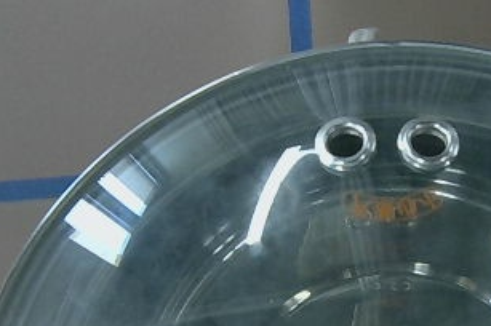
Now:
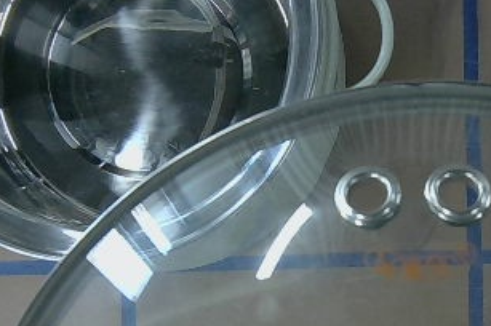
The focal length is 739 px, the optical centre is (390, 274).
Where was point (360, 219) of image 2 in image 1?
moved
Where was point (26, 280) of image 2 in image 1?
out of view
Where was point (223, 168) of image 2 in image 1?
moved
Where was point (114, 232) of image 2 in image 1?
moved
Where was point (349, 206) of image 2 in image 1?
moved
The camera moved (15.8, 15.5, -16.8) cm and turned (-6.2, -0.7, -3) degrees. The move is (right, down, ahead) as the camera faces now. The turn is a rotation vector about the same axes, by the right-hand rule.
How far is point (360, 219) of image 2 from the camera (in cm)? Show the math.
Same point in image 1: it moved, so can't triangulate
Depth: about 23.9 cm
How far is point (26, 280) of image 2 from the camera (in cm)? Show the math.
Same point in image 1: out of view, so can't triangulate
Depth: about 51.5 cm
